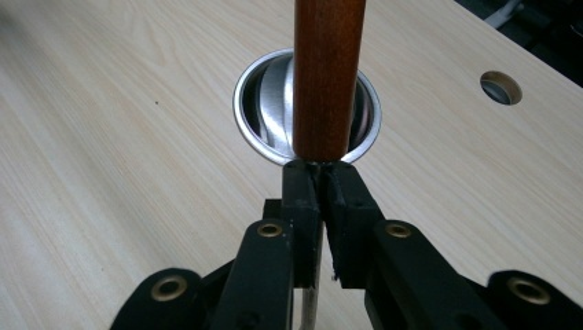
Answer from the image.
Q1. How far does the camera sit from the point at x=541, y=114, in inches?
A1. 12.9 inches

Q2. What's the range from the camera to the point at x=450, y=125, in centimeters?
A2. 30.9 centimeters

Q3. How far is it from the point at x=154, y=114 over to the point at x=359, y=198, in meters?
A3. 0.253 meters

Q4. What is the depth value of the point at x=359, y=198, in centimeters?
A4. 7.9 centimeters

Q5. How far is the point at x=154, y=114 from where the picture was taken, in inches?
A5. 11.0 inches

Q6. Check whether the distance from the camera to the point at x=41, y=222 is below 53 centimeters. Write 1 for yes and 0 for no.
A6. 1

